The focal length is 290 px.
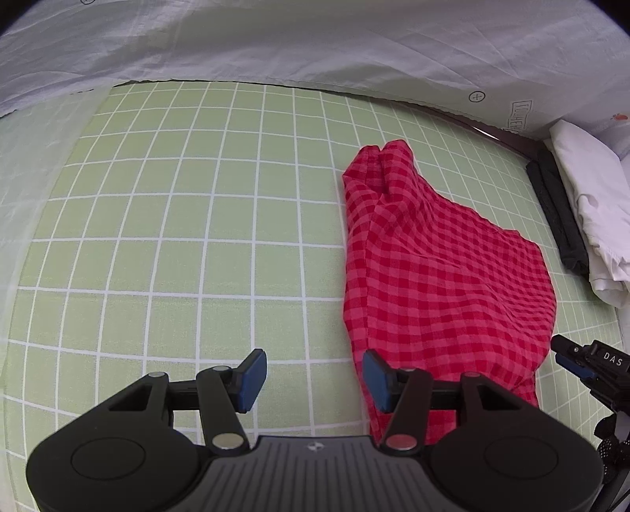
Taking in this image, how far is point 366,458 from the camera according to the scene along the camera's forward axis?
55 millimetres

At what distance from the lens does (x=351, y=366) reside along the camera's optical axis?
209 mm

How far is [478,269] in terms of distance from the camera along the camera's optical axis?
0.865ft

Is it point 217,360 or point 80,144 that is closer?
point 217,360

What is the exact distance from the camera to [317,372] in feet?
0.660

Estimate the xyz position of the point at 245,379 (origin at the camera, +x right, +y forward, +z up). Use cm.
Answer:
(-2.5, 10.1, -3.2)

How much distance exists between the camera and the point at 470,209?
30.3cm

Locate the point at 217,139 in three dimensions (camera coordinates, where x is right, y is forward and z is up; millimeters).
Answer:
(-98, 263, 154)

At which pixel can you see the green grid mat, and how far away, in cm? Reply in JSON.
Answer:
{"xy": [197, 221], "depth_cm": 22.3}

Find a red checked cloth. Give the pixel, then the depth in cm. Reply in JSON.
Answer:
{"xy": [441, 272], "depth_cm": 22.8}

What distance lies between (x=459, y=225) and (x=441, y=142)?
17.4 centimetres

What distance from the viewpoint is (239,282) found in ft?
0.697

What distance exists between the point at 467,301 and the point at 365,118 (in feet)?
0.893

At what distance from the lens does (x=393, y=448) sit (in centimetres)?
5.8

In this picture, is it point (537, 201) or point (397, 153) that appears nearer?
point (397, 153)

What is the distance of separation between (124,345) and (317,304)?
5.72 inches

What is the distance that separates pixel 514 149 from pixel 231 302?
24.00 inches

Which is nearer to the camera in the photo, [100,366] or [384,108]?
[100,366]

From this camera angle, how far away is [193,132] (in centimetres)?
26.1
